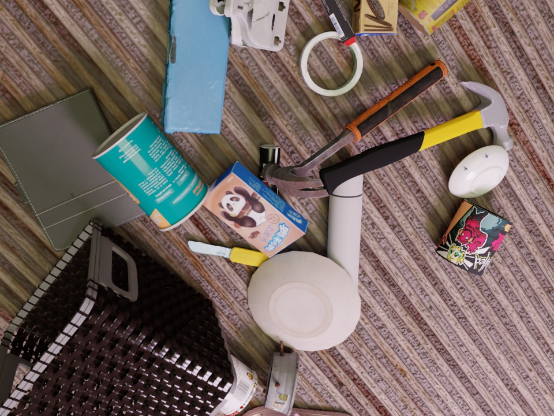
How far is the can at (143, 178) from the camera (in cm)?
76.8
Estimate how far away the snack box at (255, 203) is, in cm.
82.3
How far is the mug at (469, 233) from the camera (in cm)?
87.6
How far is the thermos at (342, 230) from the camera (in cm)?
85.7
